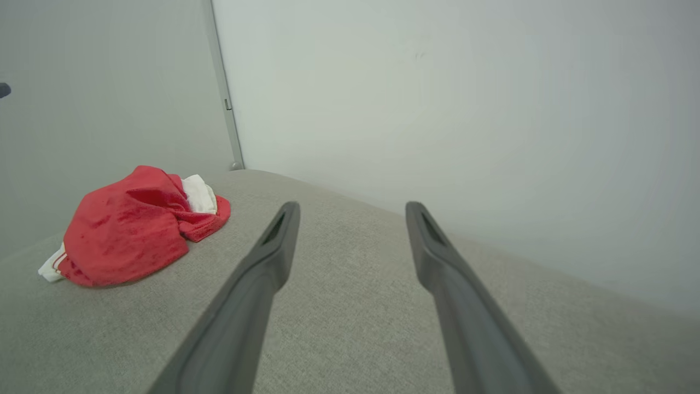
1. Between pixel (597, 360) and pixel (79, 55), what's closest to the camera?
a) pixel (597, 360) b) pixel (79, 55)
a) pixel (597, 360)
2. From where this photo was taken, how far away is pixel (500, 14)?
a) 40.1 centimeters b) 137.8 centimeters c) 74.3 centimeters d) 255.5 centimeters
a) 40.1 centimeters
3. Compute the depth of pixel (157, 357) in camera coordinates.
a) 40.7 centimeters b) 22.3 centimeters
b) 22.3 centimeters
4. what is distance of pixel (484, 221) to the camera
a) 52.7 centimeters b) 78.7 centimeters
a) 52.7 centimeters
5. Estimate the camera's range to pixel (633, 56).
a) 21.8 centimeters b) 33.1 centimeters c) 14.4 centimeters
b) 33.1 centimeters
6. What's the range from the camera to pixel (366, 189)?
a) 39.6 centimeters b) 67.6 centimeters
b) 67.6 centimeters
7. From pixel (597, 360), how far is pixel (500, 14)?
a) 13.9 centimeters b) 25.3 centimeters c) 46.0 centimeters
c) 46.0 centimeters
